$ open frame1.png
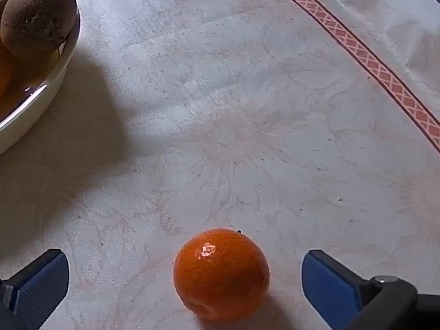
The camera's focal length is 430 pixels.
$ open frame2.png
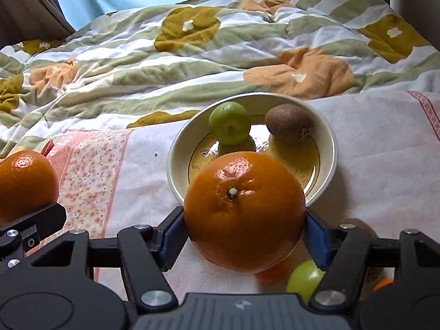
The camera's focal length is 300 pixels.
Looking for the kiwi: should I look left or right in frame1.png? Left.
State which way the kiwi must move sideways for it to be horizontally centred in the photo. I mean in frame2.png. Left.
